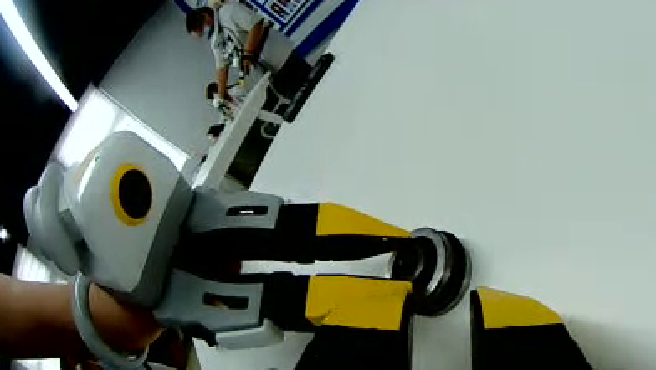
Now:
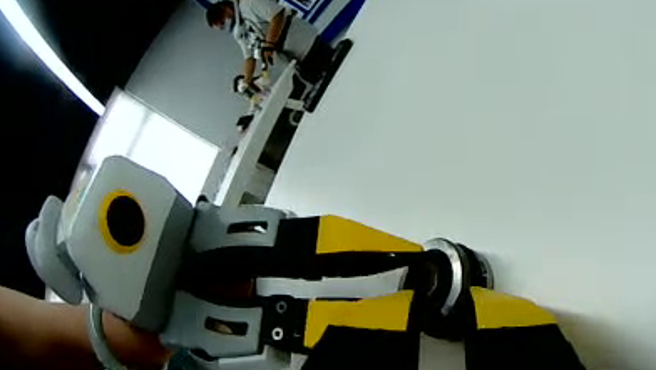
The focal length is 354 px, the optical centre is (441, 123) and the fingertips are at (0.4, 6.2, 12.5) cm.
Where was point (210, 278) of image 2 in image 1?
[207, 258]
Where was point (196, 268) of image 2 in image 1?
[193, 248]
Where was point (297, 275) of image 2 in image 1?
[290, 259]
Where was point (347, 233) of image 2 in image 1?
[344, 218]
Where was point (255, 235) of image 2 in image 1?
[255, 218]
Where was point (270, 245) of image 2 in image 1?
[271, 227]
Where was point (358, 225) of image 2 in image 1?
[354, 212]
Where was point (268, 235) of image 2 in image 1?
[269, 218]
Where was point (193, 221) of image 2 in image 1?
[192, 202]
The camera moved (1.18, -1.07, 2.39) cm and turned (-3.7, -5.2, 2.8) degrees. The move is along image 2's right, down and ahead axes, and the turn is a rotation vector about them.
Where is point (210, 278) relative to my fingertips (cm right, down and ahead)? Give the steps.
Same point in image 1: (207, 258)
Lens distortion: too large to triangulate
Depth: about 14.0 cm
Right of the camera: about -11.9 cm
Down from the camera: about 8.0 cm
From the fingertips = (right, down, depth) - fingertips = (-11.9, 8.0, 14.0) - (0.4, 6.2, 12.5) = (-12.3, 1.8, 1.5) cm
Between the fingers? no
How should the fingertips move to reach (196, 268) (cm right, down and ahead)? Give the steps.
Same point in image 1: (193, 248)
Lens distortion: too large to triangulate
Depth: about 13.3 cm
Right of the camera: about -12.1 cm
Down from the camera: about 7.2 cm
From the fingertips = (right, down, depth) - fingertips = (-12.1, 7.2, 13.3) - (0.4, 6.2, 12.5) = (-12.5, 1.0, 0.8) cm
Between the fingers? no
